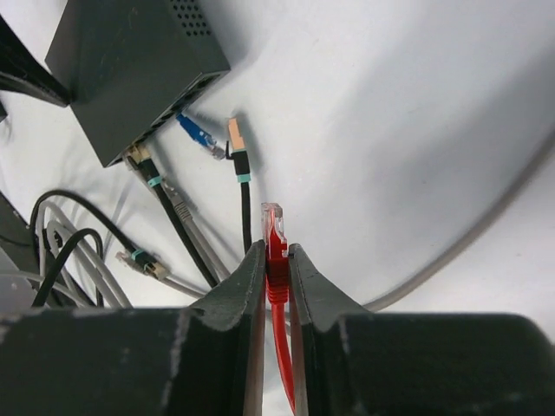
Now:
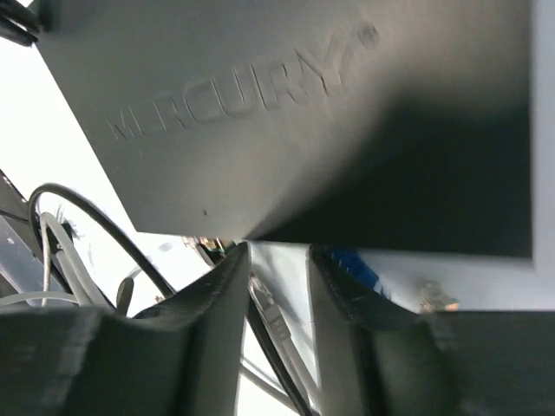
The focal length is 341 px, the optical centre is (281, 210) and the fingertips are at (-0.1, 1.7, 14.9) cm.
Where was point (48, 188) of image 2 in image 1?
[45, 195]
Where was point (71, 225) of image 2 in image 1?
[67, 225]
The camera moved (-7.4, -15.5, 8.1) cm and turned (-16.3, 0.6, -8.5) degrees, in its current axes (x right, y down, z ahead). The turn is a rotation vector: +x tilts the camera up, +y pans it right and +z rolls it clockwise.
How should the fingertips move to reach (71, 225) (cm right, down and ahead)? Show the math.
In image 1: (67, 225)
Lens distortion: small
Without the rotation = (67, 225) rotated by (16.3, -0.6, 8.5) degrees = (60, 92)
Parallax in y = 92 - 225 = -133 px
Pixels from centre = 92 - 210 = -118 px
Depth = (focal length * move down - pixels from centre * move ahead) / parallax = (341 * (-15.5) - (-118) * 8.1) / (-133) = (-5285.5 - (-955.8)) / (-133) = -4329.7 / (-133) = 32.6 cm
Right of the camera ~ -20.4 cm
Down from the camera ~ 1.5 cm
From the fingertips = (right, down, depth) - fingertips = (-20.4, 1.5, 32.6) - (-0.1, 1.7, 14.9) = (-20.3, -0.2, 17.7) cm
Would closing now pinch that exact spot? no
